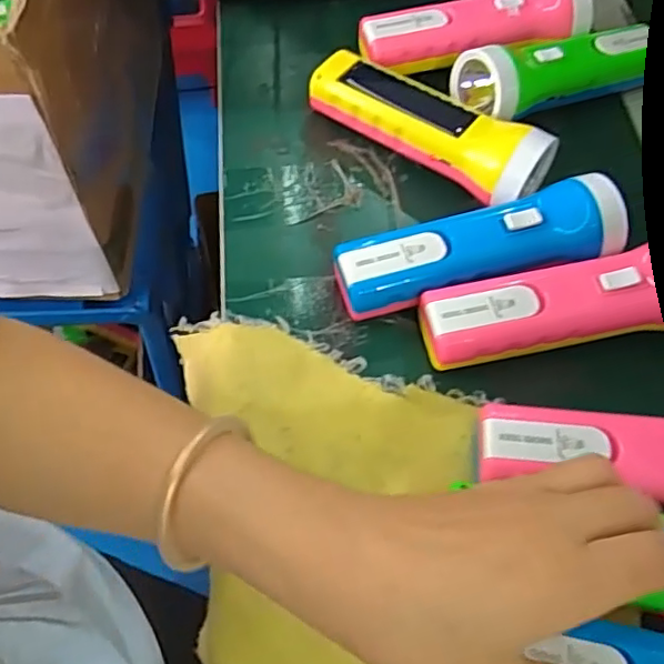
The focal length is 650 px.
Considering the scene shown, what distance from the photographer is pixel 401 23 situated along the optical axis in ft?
1.48

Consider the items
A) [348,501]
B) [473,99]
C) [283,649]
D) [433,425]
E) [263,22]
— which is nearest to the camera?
[348,501]

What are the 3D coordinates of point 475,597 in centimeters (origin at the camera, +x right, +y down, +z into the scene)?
(4.5, 8.3, 20.5)

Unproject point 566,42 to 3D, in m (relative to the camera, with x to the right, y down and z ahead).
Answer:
(0.162, -0.199, 0.449)

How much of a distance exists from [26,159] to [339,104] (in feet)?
0.68

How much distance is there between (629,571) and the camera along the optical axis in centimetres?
21.1

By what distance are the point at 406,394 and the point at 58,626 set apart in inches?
8.60

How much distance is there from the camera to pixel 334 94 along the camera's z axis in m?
0.43

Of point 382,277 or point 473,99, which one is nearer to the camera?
point 382,277

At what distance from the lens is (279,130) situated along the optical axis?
1.466 ft

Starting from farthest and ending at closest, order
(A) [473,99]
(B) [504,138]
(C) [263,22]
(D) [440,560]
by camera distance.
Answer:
(C) [263,22] → (A) [473,99] → (B) [504,138] → (D) [440,560]

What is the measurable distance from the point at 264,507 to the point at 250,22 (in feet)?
1.34

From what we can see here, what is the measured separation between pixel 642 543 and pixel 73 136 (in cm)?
40.3

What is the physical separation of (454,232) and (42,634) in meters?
0.30

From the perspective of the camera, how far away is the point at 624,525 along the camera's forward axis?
8.89 inches

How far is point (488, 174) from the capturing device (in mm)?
391

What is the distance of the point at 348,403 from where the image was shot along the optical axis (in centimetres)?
34.9

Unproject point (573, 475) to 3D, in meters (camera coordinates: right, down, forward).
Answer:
(0.090, 0.054, 0.244)

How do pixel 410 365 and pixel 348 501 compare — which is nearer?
pixel 348 501

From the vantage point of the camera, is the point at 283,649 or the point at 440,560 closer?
the point at 440,560

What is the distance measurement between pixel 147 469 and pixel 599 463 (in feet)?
0.56

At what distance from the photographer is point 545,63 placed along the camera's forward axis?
43.4 cm

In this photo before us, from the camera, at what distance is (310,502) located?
0.753 ft
